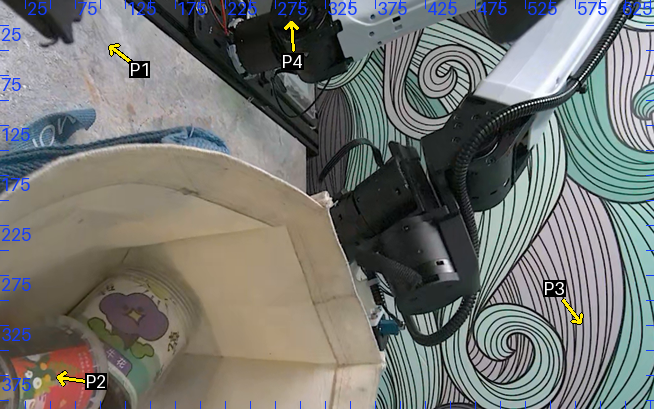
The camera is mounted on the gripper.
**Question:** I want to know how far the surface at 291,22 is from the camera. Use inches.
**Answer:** Roughly 21.0 inches from the viewpoint.

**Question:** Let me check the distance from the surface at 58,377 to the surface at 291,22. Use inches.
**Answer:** Around 17.2 inches, point to point.

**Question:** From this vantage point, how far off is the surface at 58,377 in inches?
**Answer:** It's 8.9 inches away.

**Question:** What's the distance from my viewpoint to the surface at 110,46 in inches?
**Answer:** The camera is 14.7 inches from the surface at 110,46.

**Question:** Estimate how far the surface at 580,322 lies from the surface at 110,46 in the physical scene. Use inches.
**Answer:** Best guess: 28.6 inches.

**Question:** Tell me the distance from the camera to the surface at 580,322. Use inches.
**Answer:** Roughly 26.8 inches.

